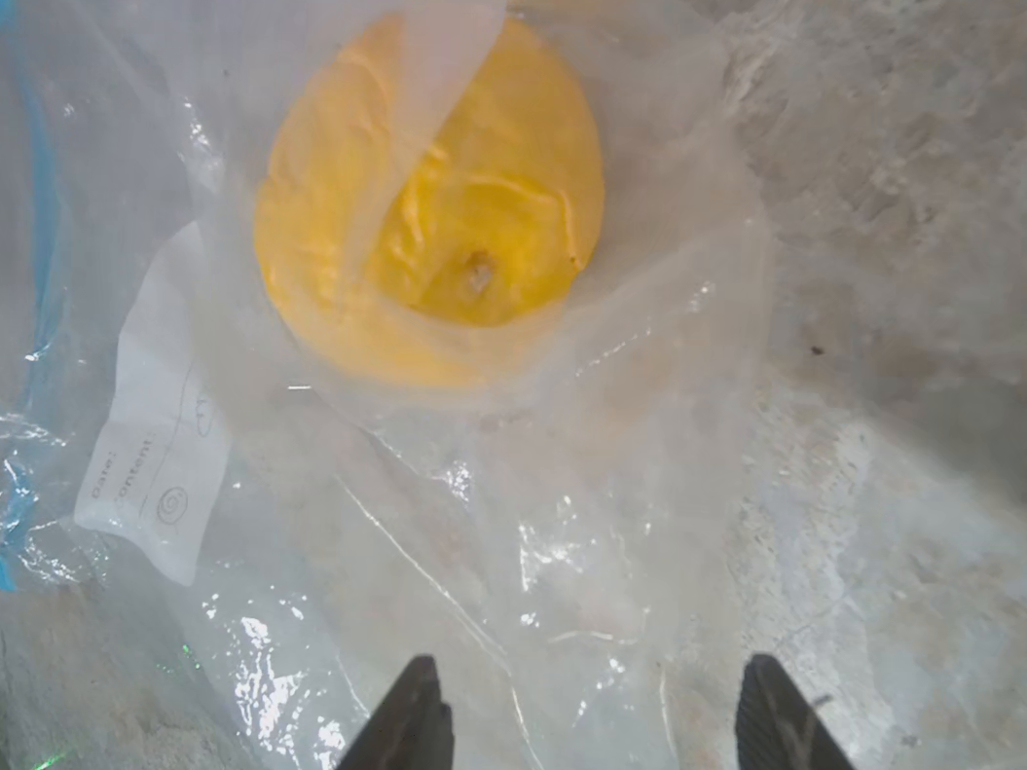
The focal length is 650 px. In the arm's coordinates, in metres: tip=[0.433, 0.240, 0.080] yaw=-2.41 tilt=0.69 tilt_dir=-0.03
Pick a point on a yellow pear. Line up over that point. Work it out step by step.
Yellow pear: pixel (429, 199)
Where the gripper would land: (733, 547)
Offset right in the image ≈ -0.051 m
Offset up in the image ≈ 0.071 m
Image right, in the arm's axes = (cos(yaw), sin(yaw)) = (cos(-2.41), sin(-2.41)) = (-0.744, -0.668)
Image up, in the arm's axes = (-sin(yaw), cos(yaw)) = (0.668, -0.744)
Move = offset right * image right + offset up * image up = -0.051 * (-0.744, -0.668) + 0.071 * (0.668, -0.744) = (0.085, -0.019) m
New position = tip + move = (0.433, 0.240) + (0.085, -0.019) = (0.518, 0.221) m
Length of the move = sqrt(0.085^2 + (-0.019)^2) = 0.087 m
Lined up to begin with (within 0.02 m)? 0.087 >= 0.02, so no
